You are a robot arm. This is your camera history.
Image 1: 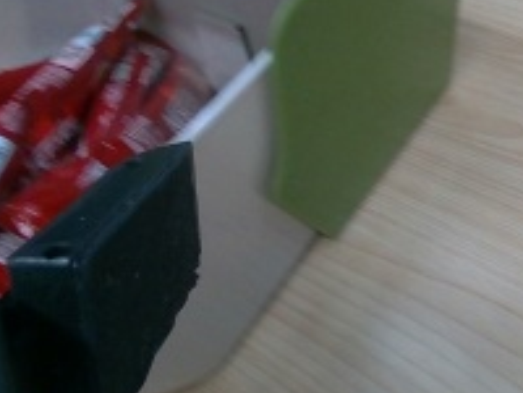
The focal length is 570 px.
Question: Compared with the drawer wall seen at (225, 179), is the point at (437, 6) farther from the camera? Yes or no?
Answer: yes

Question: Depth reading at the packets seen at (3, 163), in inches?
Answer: 6.9 inches

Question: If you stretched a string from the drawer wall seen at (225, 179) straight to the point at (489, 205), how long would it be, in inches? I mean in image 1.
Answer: 5.5 inches

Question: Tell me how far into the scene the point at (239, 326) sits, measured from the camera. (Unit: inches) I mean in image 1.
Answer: 8.8 inches

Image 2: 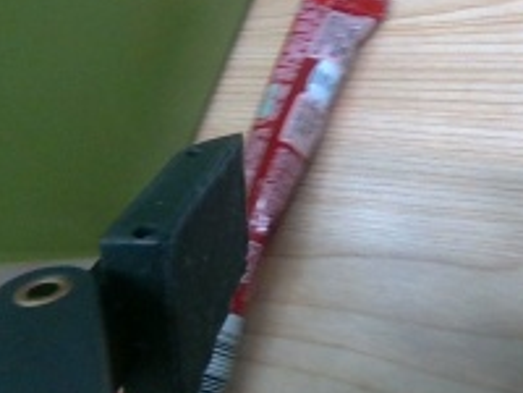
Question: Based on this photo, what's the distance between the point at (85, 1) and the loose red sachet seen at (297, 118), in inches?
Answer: 2.2 inches

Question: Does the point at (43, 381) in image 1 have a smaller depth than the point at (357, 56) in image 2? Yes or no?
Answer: yes

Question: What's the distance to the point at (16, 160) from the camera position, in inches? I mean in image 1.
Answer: 7.1 inches

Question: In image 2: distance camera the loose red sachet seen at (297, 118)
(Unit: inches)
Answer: 5.9 inches

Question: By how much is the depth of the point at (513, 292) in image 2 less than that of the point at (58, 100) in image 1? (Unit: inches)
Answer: 3.3 inches

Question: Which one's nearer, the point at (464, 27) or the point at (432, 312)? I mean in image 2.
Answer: the point at (432, 312)

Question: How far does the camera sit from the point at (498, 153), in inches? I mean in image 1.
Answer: 10.5 inches

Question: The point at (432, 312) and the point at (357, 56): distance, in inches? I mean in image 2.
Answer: 3.3 inches

